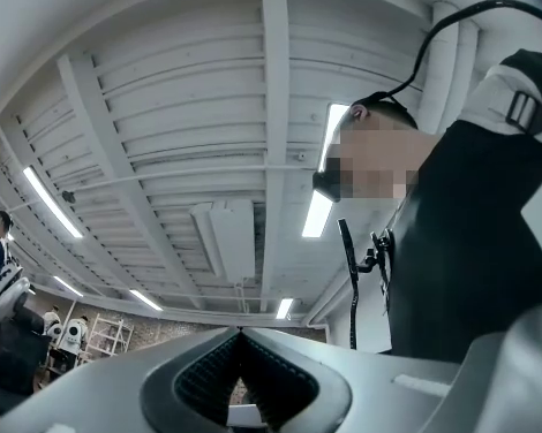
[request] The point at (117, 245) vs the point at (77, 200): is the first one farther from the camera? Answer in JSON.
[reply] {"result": true}
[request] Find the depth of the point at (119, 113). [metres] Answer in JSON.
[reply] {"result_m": 1.30}
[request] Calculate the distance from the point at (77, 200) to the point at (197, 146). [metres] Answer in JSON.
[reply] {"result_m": 2.38}
